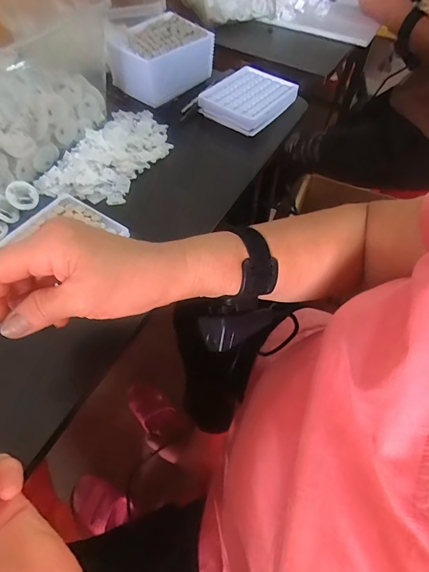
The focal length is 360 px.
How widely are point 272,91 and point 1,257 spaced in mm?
473

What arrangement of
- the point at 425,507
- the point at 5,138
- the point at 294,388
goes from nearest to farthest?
the point at 425,507, the point at 294,388, the point at 5,138

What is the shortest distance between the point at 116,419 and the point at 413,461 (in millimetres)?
948

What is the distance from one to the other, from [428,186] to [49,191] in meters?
0.862

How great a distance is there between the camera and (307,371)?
297 millimetres

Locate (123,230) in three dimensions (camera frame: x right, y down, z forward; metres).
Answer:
(-0.098, -0.060, 0.388)

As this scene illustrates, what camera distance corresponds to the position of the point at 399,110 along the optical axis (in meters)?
0.786

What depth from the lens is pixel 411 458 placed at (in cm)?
18.8

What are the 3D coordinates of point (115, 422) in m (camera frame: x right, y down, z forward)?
(-0.272, 0.374, 1.010)

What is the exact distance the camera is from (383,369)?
21.4 centimetres

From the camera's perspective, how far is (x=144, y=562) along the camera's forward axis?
56.6cm

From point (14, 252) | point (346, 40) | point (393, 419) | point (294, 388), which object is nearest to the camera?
point (393, 419)

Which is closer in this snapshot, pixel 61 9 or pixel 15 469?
pixel 15 469

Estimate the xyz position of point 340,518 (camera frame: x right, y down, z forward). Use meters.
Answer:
(0.069, 0.127, 0.200)

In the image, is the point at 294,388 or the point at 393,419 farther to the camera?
the point at 294,388

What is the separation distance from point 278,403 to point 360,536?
0.465 feet

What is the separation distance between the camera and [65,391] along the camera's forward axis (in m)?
0.344

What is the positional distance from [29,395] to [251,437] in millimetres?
212

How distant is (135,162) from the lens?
45.7 cm

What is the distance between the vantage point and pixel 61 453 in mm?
917

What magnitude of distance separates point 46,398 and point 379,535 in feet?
0.937

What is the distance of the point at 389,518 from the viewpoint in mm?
182
